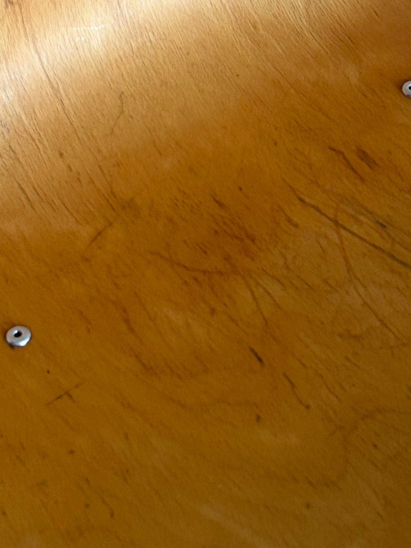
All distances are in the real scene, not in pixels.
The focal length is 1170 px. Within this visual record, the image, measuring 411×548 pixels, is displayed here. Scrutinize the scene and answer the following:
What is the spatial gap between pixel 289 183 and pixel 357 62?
114 mm

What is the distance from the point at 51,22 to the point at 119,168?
94 mm

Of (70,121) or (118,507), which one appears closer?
(118,507)

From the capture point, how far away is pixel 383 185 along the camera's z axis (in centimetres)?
66

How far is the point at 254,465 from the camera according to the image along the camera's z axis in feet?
1.76

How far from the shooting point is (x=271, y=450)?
0.54 metres

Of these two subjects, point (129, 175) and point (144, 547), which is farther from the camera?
point (129, 175)

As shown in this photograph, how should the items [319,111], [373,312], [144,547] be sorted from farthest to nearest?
1. [319,111]
2. [373,312]
3. [144,547]

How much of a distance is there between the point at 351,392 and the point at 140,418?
0.10 meters

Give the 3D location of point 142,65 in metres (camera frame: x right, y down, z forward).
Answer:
(-0.04, -0.13, 0.71)

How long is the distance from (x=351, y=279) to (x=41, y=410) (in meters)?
0.17

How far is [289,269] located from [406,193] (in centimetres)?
9

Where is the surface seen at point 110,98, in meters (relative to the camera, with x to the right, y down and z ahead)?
(-0.06, -0.10, 0.70)

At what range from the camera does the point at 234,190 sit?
2.18ft

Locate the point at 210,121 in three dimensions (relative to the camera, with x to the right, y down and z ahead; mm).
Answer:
(3, -91, 697)

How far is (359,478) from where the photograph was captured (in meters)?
0.53

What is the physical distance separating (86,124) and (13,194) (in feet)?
0.21

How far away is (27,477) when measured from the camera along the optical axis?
531 mm

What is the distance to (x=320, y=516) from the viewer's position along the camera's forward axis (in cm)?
52

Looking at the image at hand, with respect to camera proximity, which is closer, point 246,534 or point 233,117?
point 246,534

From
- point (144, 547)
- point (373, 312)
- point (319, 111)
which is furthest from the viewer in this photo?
point (319, 111)

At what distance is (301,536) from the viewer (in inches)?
20.0

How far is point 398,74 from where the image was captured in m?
0.72
